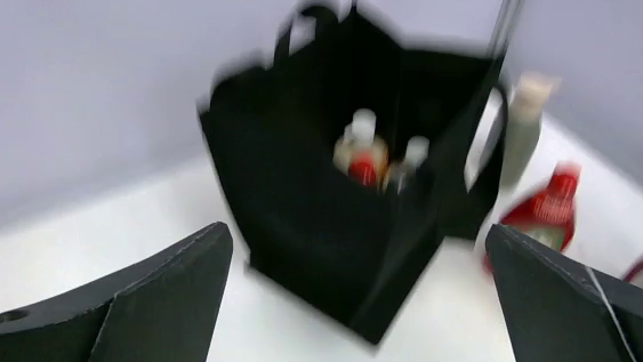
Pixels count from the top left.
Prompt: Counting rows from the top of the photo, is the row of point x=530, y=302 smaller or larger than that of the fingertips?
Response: larger

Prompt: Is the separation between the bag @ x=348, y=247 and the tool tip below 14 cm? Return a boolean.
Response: false

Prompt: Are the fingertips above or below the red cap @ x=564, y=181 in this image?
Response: below

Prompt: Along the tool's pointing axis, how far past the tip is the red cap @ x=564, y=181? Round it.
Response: 23 cm

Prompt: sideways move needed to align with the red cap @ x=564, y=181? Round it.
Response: 22 cm to the right

